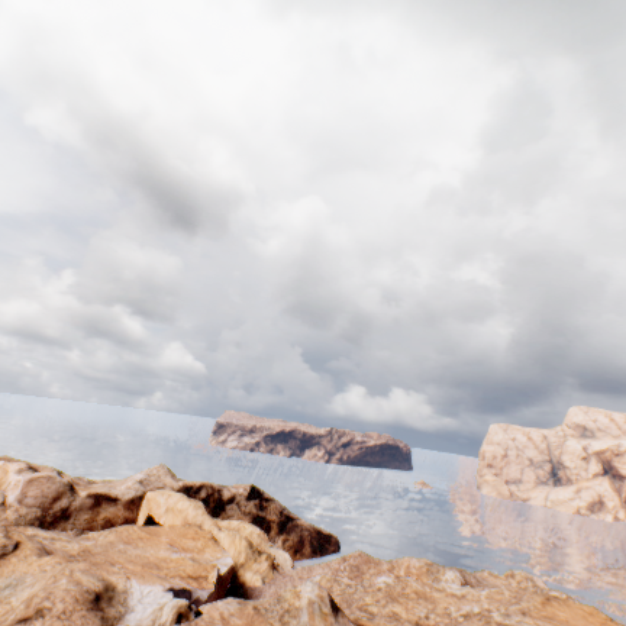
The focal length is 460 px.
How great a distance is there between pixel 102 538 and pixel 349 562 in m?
24.0

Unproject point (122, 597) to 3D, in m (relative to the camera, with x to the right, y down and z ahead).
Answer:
(-10.52, 15.59, 25.52)

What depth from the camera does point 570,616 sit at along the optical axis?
32.3 metres

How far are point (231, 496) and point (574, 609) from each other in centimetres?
4749

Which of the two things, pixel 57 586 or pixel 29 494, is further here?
pixel 29 494

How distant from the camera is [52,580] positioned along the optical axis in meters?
25.3

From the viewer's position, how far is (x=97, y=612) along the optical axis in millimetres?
23471

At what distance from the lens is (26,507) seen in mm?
49686

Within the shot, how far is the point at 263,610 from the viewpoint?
26.8m

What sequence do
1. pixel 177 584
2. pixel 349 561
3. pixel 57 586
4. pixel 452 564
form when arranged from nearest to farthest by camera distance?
1. pixel 57 586
2. pixel 177 584
3. pixel 349 561
4. pixel 452 564

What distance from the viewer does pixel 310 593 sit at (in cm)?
2701

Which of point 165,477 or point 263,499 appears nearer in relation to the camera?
point 165,477

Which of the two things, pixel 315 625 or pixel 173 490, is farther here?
pixel 173 490

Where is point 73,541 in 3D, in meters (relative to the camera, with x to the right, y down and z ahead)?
(-20.97, 19.97, 39.94)

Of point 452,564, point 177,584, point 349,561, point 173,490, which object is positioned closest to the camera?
point 177,584

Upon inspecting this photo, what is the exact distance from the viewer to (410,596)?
37.2 meters

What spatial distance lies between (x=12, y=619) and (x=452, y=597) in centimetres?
2945

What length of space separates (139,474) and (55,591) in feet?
148

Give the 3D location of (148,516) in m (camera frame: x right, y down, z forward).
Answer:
(-21.05, 25.91, 58.59)

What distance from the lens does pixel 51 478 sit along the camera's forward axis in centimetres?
5270

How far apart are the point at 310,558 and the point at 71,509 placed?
38129 mm

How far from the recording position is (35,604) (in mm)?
23206

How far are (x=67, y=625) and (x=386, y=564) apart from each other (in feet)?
116
